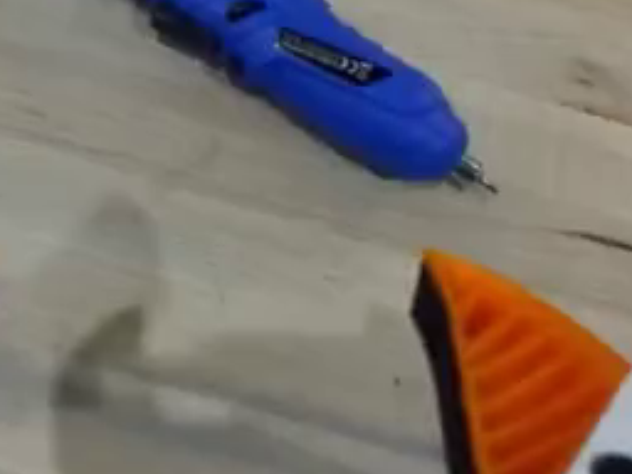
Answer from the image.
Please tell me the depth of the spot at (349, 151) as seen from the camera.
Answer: Approx. 42.2 cm.
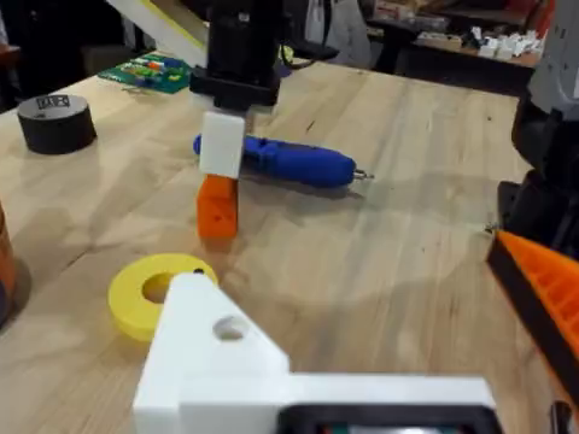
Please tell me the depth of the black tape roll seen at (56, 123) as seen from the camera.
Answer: Approx. 54.9 cm.
